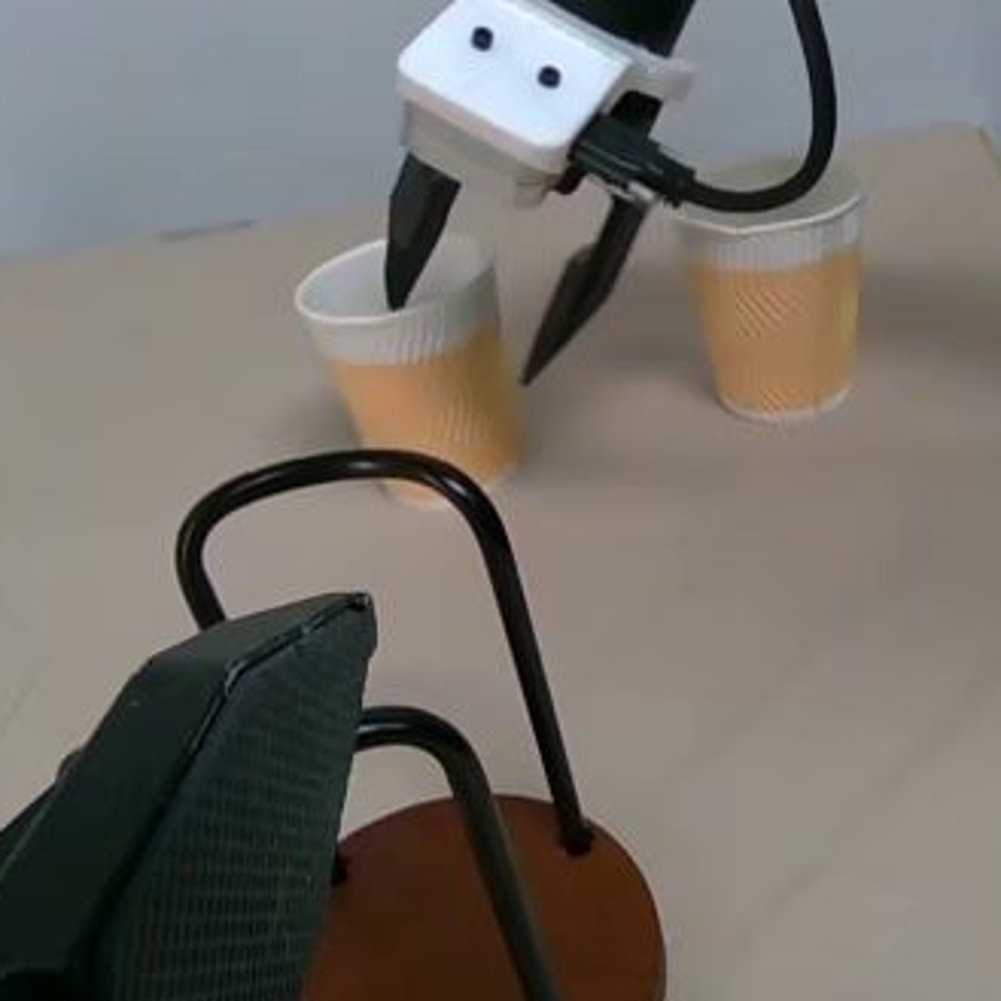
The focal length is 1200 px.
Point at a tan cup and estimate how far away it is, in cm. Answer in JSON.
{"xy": [418, 369], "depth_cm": 41.6}
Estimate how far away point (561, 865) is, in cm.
29.4
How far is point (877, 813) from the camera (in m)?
0.30
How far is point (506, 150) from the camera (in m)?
0.32
